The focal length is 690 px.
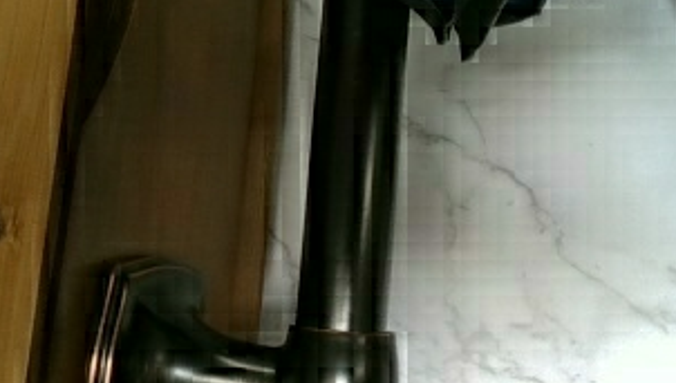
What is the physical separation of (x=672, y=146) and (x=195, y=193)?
0.148 meters

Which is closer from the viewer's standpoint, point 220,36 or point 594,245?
point 220,36

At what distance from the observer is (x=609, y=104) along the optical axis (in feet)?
0.735

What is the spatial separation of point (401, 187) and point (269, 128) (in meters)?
0.049

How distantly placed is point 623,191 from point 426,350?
8.1cm

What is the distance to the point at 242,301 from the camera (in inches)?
8.50

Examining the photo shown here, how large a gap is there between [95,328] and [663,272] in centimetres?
16.9

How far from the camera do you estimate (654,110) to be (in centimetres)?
22.1

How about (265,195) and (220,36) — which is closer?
(220,36)

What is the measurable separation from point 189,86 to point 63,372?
74 mm

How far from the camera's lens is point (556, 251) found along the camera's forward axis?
8.86 inches

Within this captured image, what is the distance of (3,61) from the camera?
122 mm

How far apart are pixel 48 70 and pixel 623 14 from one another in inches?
7.12

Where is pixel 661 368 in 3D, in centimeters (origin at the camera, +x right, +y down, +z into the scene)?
(9.8, 5.4, 21.6)

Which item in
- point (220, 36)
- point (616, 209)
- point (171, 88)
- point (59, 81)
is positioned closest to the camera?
point (59, 81)

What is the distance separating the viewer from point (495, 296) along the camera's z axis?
0.750 ft

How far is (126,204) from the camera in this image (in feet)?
0.484

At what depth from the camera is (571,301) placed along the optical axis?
8.79 inches

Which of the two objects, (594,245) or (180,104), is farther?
(594,245)

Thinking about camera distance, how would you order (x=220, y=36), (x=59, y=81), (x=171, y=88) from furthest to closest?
(x=220, y=36)
(x=171, y=88)
(x=59, y=81)

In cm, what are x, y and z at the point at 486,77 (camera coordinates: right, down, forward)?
(5.0, -3.9, 23.4)

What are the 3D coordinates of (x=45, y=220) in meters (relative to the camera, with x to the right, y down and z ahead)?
(-0.053, 0.005, 0.124)

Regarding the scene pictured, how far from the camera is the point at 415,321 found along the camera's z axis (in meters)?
0.234
